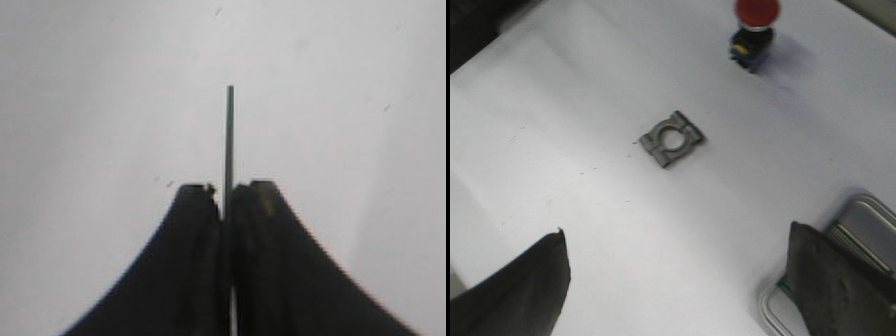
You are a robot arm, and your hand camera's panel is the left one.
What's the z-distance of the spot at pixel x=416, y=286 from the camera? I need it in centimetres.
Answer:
Looks like 29.6 cm.
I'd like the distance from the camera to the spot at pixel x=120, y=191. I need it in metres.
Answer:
0.300 m or so.
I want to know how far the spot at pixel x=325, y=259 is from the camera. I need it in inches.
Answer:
Depth: 3.8 in.
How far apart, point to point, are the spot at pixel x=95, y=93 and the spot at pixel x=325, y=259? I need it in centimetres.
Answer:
Roughly 23.0 cm.
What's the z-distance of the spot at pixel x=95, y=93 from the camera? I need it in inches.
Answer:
Its depth is about 12.3 in.
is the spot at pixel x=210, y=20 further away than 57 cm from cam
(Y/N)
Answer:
N
